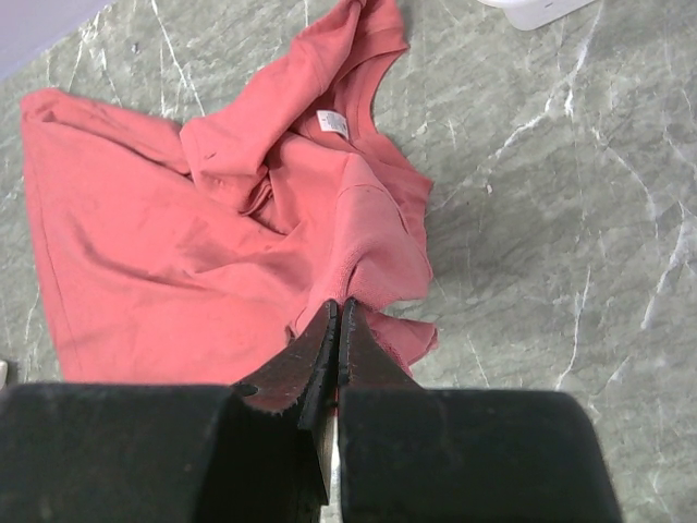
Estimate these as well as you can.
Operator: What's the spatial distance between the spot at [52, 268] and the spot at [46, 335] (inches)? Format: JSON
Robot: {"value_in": 3.4}
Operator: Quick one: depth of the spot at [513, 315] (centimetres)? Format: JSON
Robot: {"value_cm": 34.8}
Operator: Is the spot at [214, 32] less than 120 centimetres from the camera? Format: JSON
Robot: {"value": true}
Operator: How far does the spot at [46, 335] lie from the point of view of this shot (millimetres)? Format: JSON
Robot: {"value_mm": 552}
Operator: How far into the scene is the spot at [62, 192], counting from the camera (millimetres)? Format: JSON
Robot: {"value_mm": 565}
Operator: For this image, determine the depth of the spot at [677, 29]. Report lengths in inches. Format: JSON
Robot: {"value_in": 12.7}
